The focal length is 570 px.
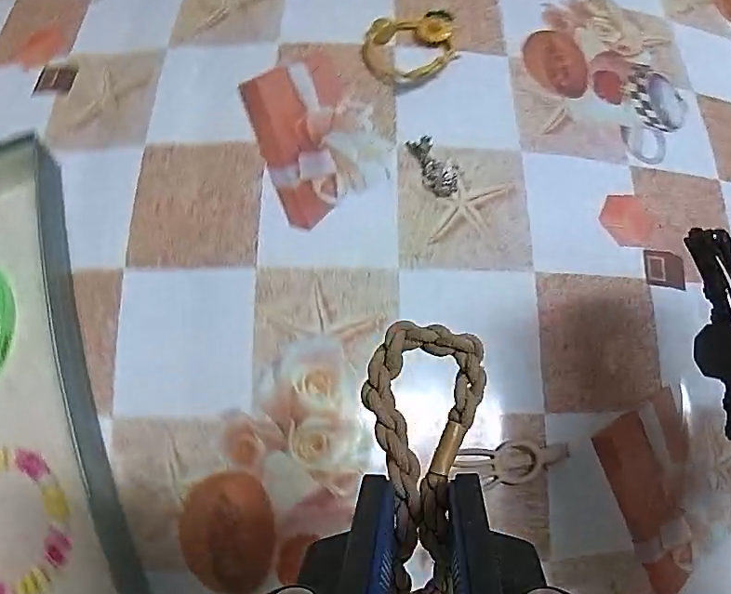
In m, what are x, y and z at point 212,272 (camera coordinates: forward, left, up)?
(0.252, 0.069, 0.011)

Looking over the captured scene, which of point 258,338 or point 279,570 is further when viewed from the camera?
point 258,338

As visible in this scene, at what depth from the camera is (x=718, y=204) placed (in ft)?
0.933

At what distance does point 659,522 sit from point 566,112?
0.221m

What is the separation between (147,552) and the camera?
214 mm

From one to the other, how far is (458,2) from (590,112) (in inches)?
4.12

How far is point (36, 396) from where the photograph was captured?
22.5 centimetres

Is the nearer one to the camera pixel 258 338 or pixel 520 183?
pixel 258 338

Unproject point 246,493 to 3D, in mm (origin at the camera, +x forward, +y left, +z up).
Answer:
(225, 50, -80)

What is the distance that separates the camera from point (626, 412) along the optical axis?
24.5 cm

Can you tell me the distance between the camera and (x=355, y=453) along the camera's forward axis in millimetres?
233

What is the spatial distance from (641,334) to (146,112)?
0.276 meters

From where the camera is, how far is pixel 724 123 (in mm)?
304

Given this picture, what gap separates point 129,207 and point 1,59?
6.14 inches

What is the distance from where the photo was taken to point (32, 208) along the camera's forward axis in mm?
252

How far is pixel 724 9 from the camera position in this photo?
343 mm

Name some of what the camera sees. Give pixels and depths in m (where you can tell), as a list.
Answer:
- small silver charm (435, 168): 0.275 m
- black clip (723, 286): 0.180 m
- tan braided rope bracelet (428, 397)
- pink-and-yellow bead bracelet (7, 528)
- yellow hair tie (410, 47)
- white tray (62, 304): 0.224 m

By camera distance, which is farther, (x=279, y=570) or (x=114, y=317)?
(x=114, y=317)
